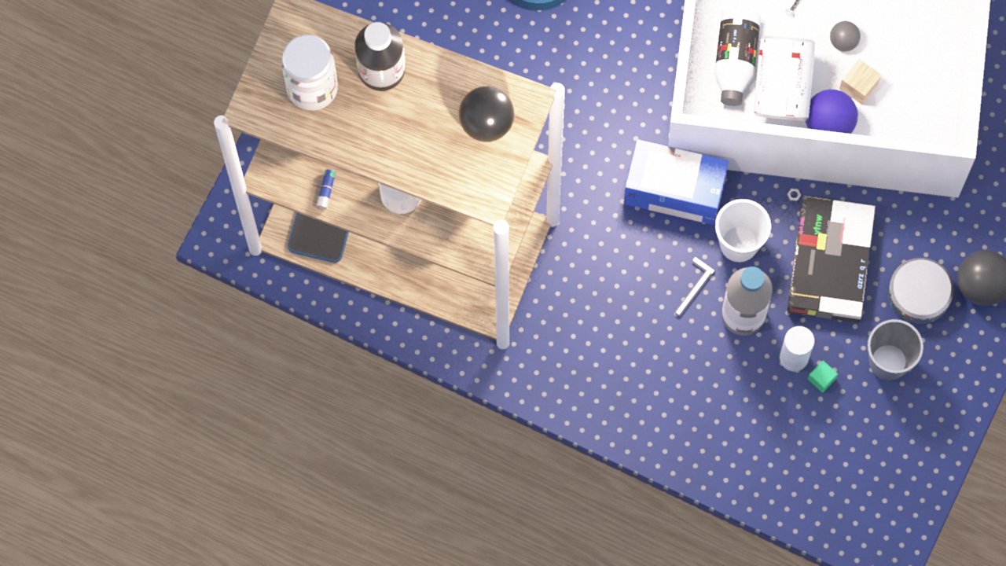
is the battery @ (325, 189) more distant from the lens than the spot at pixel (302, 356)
no
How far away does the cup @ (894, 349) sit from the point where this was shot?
4.34 metres
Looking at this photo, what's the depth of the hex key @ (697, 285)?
4.36 metres
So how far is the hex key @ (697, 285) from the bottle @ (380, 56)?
0.74 metres
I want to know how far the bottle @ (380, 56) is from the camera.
3.80 metres
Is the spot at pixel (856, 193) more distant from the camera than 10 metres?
no
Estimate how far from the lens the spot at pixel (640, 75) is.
4.45 metres
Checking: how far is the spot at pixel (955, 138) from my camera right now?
4.42 metres
